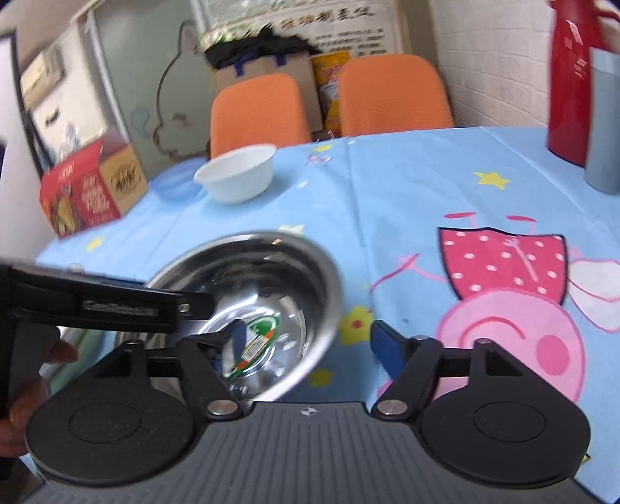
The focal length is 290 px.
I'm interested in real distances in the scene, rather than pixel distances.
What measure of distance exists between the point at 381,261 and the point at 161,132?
1.69 m

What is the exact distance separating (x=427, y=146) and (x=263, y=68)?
933 millimetres

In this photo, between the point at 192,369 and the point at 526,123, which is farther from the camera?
the point at 526,123

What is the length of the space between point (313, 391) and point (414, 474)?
11.7 centimetres

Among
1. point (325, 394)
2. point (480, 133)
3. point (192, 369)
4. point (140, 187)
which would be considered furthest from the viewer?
point (140, 187)

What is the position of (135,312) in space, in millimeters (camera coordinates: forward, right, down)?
(106, -74, 25)

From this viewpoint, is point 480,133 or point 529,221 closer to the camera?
point 529,221

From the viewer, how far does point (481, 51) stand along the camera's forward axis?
628 mm

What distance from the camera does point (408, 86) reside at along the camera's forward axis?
2.560 ft

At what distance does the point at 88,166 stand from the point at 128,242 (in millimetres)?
191

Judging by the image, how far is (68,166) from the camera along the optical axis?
39.7cm

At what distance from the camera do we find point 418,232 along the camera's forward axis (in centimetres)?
23.7

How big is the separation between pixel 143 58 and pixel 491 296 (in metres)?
1.82

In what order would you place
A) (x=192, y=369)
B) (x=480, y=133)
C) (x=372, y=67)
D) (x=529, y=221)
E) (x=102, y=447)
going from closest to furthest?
1. (x=102, y=447)
2. (x=192, y=369)
3. (x=529, y=221)
4. (x=480, y=133)
5. (x=372, y=67)

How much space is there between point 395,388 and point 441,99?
3.189 feet

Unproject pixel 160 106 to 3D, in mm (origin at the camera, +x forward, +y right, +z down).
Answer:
(1338, -851, -835)

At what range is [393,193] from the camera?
0.30m

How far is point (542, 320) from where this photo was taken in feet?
0.45

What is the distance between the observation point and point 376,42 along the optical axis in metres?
1.04

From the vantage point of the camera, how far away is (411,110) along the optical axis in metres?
0.80

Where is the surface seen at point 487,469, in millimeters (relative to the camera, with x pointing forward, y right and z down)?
(33, 31, 38)

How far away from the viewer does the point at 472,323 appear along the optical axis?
6.10 inches
